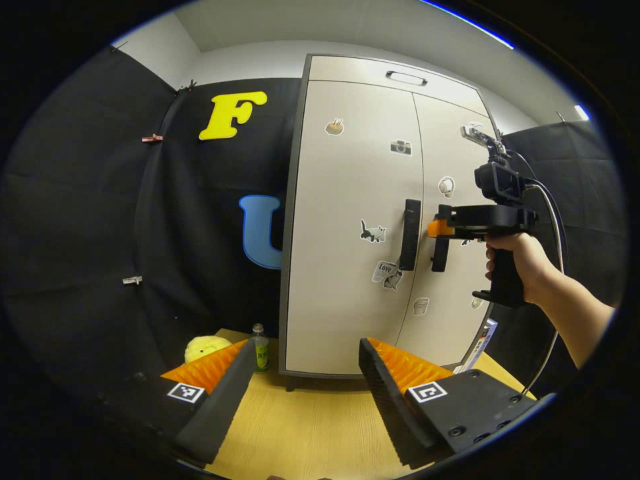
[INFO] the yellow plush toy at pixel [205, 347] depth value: 52.0 cm.
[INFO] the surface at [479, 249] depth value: 39.5 cm.
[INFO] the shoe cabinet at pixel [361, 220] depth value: 40.1 cm.
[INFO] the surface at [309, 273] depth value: 41.5 cm.
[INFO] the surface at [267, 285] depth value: 80.3 cm.
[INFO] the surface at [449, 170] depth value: 38.5 cm.
